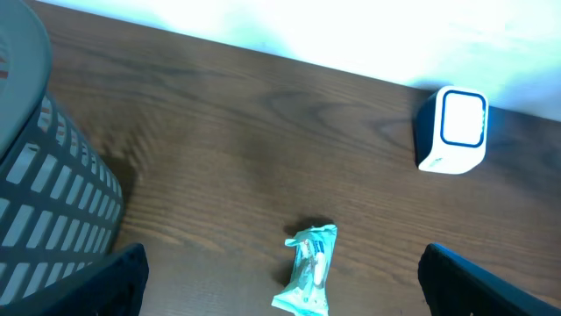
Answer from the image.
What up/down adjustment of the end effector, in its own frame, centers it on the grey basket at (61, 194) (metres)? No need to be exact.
The gripper should go 0.05 metres down.

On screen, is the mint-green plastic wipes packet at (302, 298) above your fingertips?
No.

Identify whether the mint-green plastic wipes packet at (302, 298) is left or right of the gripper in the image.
Right!

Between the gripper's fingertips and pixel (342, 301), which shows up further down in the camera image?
In the camera image, pixel (342, 301) appears further down.

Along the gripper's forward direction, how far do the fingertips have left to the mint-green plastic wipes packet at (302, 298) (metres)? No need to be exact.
Estimated 0.17 metres.

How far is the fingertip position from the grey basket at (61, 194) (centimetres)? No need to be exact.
About 22 centimetres.

